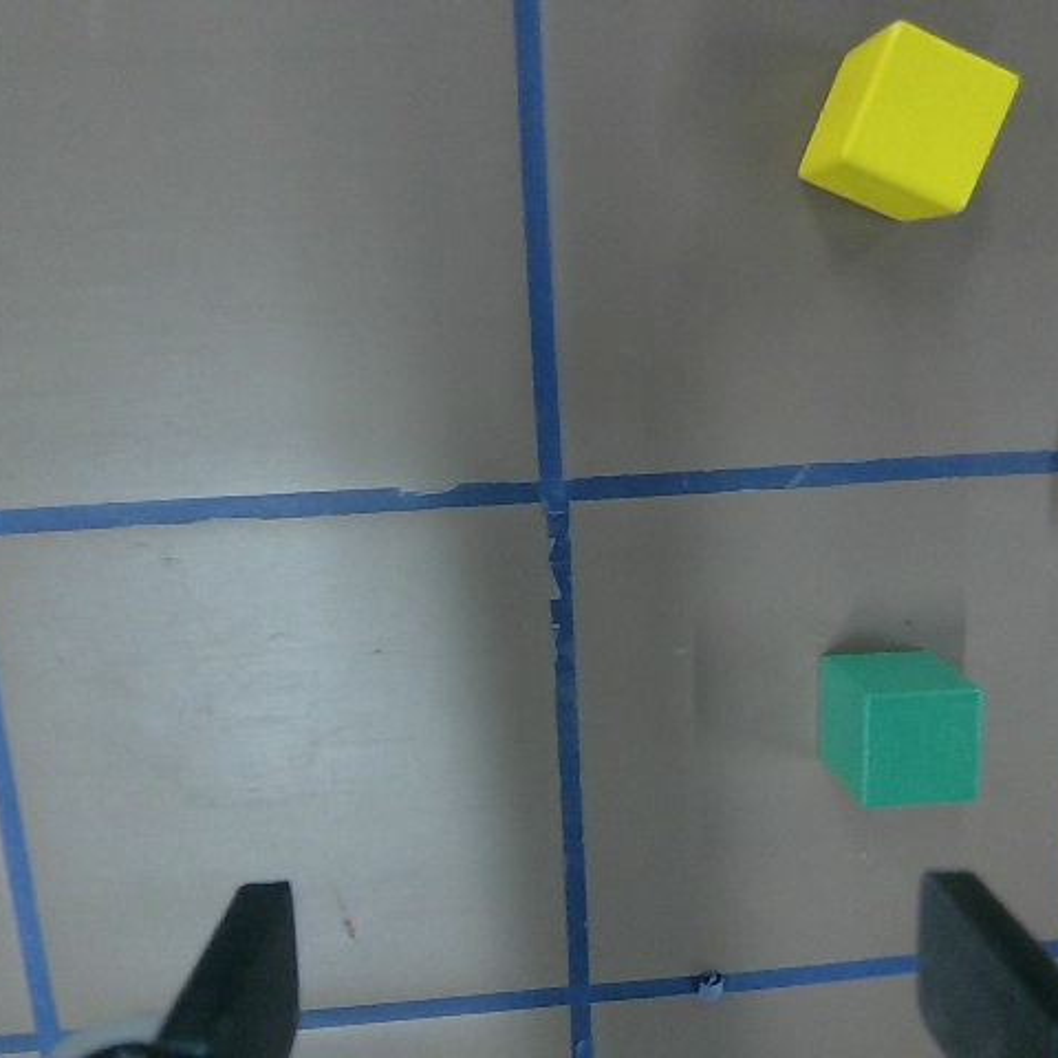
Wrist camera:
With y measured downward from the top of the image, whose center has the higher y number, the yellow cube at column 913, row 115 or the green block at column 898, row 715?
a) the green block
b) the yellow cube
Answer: a)
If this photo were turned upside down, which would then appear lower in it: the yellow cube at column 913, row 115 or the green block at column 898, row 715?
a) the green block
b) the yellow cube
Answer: b)
